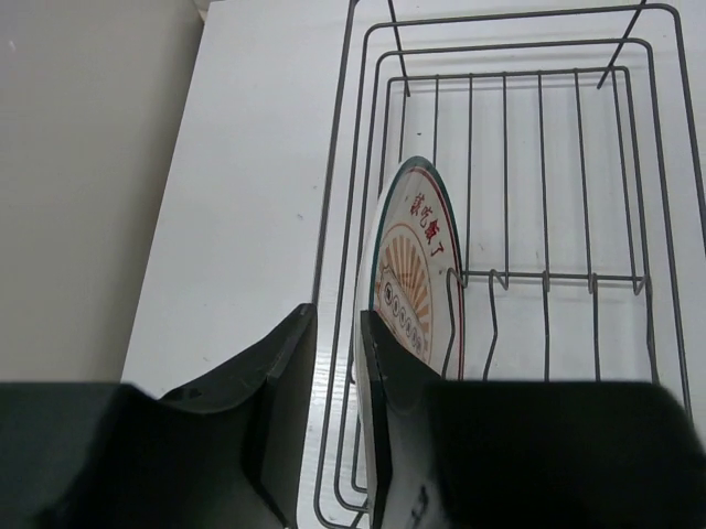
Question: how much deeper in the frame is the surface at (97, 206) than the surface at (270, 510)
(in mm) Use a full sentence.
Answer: Behind the surface at (270, 510), at a greater camera distance, sits the surface at (97, 206), by 307mm.

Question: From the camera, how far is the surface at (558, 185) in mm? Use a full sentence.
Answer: Measured from the camera, the surface at (558, 185) is 376mm away.

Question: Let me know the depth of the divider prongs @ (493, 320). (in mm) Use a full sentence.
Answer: The range from the camera to the divider prongs @ (493, 320) is 354mm.

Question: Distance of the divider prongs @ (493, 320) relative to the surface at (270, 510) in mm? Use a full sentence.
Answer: The 3D distance between the surface at (270, 510) and the divider prongs @ (493, 320) comes to 293mm.

